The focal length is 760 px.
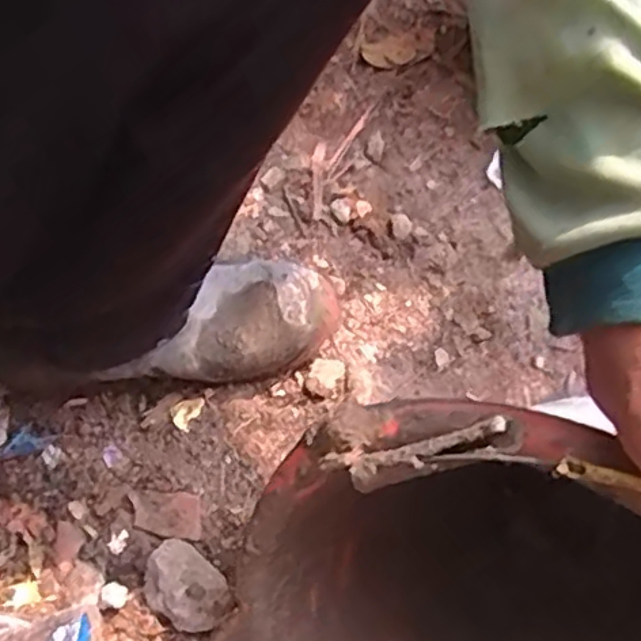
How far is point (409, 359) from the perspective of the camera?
0.63m

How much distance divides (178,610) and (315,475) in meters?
0.19

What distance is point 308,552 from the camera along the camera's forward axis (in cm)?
42.4

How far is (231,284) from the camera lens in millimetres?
606

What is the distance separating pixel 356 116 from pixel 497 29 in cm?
52.4

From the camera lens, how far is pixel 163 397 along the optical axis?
1.960 feet

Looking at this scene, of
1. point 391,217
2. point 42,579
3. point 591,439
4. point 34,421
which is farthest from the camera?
point 391,217

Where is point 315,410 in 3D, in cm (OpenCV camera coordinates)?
(-0.5, 7.3, 59.9)

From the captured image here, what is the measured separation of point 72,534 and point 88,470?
5.3cm

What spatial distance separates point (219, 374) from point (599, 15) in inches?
15.25

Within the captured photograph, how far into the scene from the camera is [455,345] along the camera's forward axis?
647mm

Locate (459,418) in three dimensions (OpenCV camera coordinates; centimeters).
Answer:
(5.6, 4.1, 31.5)

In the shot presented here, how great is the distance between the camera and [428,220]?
2.385 ft

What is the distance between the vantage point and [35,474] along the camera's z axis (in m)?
0.56

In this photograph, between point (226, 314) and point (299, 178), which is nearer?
point (226, 314)

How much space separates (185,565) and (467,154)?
47.7cm

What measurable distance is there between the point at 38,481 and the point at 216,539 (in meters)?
0.15

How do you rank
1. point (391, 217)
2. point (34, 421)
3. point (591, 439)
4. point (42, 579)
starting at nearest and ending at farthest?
point (591, 439) → point (42, 579) → point (34, 421) → point (391, 217)

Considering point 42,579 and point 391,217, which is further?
point 391,217

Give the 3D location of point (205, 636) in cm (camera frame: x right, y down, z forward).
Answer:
(-7.9, 21.7, 49.2)

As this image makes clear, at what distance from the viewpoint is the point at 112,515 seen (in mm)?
542

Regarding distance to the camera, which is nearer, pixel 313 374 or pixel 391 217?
pixel 313 374

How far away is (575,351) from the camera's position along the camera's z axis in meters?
0.65
